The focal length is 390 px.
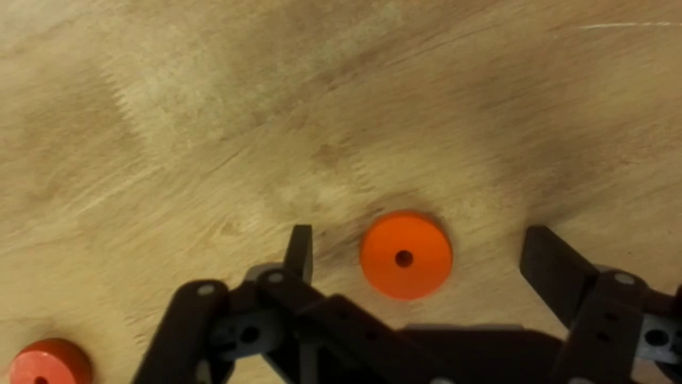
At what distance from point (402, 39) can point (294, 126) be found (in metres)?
0.054

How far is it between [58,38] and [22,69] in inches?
0.89

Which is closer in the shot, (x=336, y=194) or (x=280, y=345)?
(x=280, y=345)

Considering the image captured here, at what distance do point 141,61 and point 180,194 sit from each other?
0.189 feet

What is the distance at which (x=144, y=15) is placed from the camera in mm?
159

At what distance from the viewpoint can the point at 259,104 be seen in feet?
0.529

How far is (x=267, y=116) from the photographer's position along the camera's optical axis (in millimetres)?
162

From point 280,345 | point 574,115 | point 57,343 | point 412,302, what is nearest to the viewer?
point 280,345

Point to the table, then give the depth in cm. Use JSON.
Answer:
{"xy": [213, 133], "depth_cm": 16.6}

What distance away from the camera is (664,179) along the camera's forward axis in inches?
5.92

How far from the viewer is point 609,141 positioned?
5.89 inches

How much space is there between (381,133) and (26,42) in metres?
0.156

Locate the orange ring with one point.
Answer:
(406, 239)

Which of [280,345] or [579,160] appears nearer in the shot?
[280,345]

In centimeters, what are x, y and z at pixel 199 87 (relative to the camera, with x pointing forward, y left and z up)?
(16.2, 5.9, 4.4)

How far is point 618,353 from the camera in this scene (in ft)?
0.256

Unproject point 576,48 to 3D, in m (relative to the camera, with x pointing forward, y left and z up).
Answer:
(0.145, -0.087, 0.054)

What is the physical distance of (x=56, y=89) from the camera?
0.555 feet

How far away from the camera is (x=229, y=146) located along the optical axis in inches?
6.54
